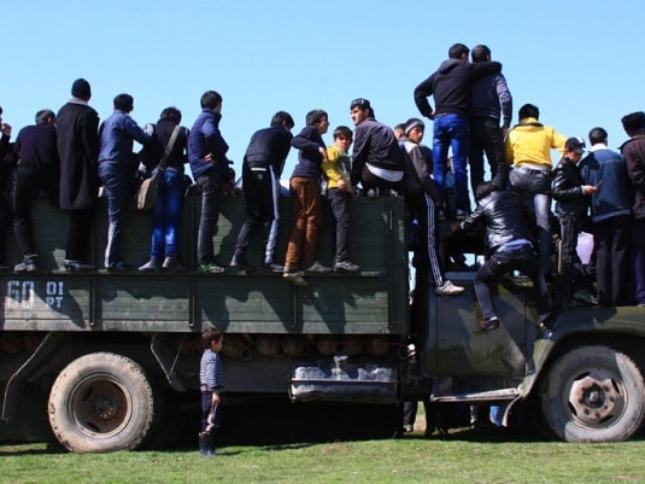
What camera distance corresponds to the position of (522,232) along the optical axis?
1198 cm

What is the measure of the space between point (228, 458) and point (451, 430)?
4626 mm

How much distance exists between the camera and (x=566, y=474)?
9678 millimetres

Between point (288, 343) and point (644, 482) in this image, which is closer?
point (644, 482)

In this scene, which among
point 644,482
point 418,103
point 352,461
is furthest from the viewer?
point 418,103

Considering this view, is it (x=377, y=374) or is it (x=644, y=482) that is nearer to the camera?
(x=644, y=482)

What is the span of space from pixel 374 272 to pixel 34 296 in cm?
362

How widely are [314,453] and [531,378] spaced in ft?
7.85

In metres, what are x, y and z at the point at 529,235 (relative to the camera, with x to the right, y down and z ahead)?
(2.19, -0.06, 12.17)

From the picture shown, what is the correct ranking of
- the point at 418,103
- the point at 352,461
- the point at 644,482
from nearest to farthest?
the point at 644,482
the point at 352,461
the point at 418,103

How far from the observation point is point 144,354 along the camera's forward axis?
12520 millimetres

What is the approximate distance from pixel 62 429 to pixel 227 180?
3160mm

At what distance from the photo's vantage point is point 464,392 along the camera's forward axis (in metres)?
12.2

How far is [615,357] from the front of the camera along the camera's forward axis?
11.9m

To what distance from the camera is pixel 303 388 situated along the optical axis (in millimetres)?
12022

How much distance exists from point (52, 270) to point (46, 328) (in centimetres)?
62

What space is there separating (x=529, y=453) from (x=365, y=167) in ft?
11.4

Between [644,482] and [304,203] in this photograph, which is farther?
[304,203]

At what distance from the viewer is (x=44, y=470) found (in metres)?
10.8

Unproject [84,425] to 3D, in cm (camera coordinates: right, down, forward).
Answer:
(-254, 196, 1225)

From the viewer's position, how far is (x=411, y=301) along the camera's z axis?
1252 centimetres

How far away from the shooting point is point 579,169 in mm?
12698

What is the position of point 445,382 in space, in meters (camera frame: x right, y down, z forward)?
(1.30, 1.48, 12.18)
